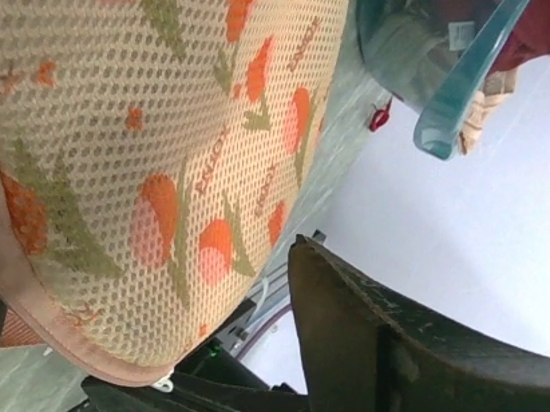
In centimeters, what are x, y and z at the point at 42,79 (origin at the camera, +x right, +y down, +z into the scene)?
(-3.9, -2.1, 9.2)

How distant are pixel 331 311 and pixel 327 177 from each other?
448mm

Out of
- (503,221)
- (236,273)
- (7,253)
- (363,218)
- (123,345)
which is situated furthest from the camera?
(363,218)

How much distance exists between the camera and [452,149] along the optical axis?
1.375 ft

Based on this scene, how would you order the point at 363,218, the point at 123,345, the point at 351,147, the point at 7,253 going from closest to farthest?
the point at 7,253 → the point at 123,345 → the point at 351,147 → the point at 363,218

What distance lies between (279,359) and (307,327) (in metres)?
0.676

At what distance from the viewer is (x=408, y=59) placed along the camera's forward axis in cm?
38.4

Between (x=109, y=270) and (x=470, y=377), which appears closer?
(x=470, y=377)

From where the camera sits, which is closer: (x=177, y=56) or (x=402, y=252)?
(x=177, y=56)

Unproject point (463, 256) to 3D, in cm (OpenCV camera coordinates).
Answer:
(19.3, 5.1, 65.0)

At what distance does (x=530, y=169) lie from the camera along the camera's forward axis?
23.96 inches

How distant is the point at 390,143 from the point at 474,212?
0.109 meters

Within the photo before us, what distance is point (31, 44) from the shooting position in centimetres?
8.7

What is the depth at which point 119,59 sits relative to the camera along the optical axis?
0.107 metres

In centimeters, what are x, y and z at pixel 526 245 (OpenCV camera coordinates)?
(24.4, 3.8, 62.4)

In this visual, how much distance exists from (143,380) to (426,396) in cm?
11.0

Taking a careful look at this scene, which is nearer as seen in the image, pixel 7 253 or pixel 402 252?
pixel 7 253

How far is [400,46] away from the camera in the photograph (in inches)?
14.99

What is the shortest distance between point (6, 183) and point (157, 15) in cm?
4.5

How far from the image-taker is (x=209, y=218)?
173mm

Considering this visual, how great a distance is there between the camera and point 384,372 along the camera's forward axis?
0.287 feet

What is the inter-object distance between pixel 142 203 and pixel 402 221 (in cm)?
55.9

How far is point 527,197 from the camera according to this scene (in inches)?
24.19
